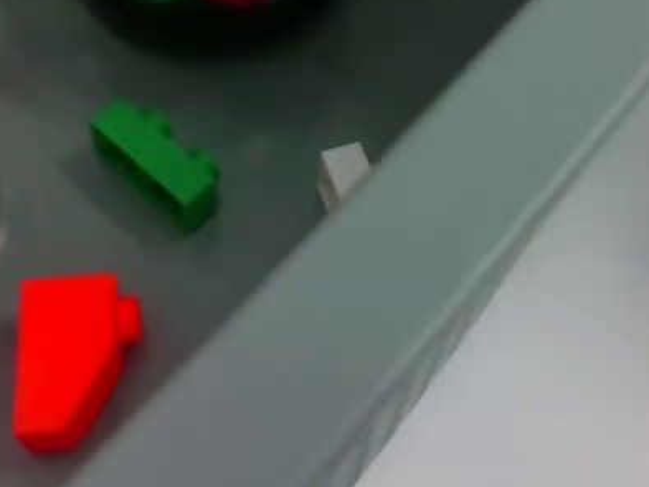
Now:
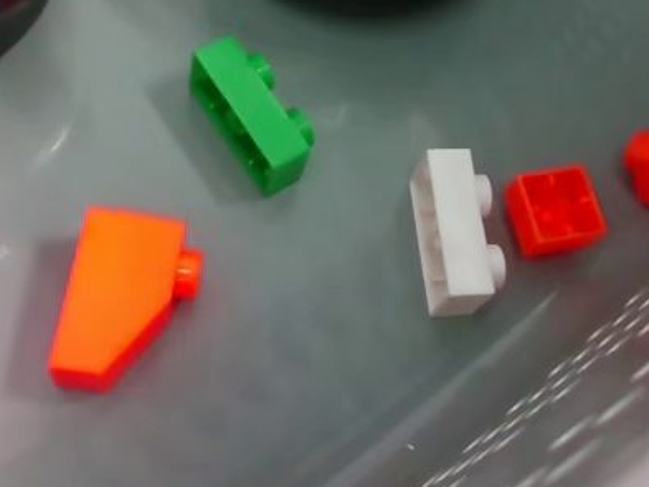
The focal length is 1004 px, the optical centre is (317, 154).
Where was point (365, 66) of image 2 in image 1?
[256, 95]
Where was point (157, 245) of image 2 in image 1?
[92, 300]
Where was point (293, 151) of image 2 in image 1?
[199, 186]
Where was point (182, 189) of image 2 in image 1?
[111, 247]
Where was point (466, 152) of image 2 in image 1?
[357, 145]
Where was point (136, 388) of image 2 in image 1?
[108, 438]
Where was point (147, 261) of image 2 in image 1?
[86, 317]
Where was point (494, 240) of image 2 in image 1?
hidden
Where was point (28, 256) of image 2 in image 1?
out of view
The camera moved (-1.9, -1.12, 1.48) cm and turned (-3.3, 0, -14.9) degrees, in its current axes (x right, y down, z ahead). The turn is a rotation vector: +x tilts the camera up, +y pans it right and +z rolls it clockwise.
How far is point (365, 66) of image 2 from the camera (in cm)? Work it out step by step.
Same point in image 1: (256, 95)
Lens distortion: small
Corrected for the turn = (256, 95) rotated by (3.3, 0, 14.9) degrees = (280, 24)
Shift in x = 280 - 365 = -85 px
Pixels from centre = 280 - 317 = -37 px
Depth = (focal length * move right - pixels from centre * move ahead) / shift = (1004 * (-1.9) - (-37) * 1.48) / (-85) = (-1907.6 - (-54.76)) / (-85) = -1852.84 / (-85) = 21.8 cm
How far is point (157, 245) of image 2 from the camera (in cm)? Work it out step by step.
Same point in image 1: (92, 300)
Lens distortion: small
Corrected for the turn = (92, 300) rotated by (3.3, 0, 14.9) degrees = (71, 180)
Shift in x = 71 - 157 = -86 px
Pixels from centre = 71 - 317 = -246 px
Depth = (focal length * move right - pixels from centre * move ahead) / shift = (1004 * (-1.9) - (-246) * 1.48) / (-86) = (-1907.6 - (-364.08)) / (-86) = -1543.52 / (-86) = 17.9 cm
